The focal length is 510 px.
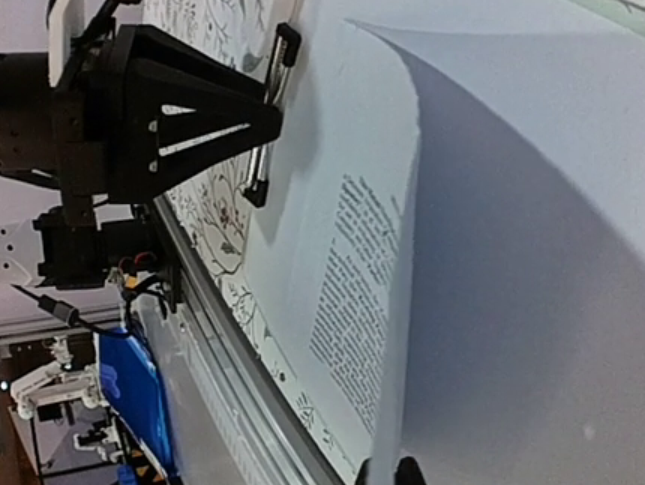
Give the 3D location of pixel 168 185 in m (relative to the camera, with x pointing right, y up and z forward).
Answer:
(-0.072, 0.026, 0.233)

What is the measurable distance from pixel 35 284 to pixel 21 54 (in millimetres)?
354

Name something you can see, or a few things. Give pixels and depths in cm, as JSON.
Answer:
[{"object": "white printed paper sheet", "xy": [353, 263], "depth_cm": 21.0}]

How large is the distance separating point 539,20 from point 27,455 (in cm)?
540.7

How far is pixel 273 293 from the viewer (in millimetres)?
290

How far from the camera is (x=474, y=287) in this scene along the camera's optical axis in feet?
0.507

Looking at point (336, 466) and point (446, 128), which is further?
point (336, 466)

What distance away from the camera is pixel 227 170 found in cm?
34.5

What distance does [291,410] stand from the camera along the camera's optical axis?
1.000 ft

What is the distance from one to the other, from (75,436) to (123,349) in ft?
10.928

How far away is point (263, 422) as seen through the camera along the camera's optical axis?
13.92 inches

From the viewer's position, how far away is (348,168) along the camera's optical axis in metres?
0.205

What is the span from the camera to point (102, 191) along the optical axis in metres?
0.207

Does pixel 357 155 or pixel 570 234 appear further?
pixel 357 155

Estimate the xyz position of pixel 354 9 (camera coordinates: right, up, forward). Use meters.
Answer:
(0.011, 0.091, 0.187)

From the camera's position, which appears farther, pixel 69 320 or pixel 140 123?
pixel 69 320

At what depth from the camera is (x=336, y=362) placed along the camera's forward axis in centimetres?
23.6

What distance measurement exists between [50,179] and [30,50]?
485 millimetres
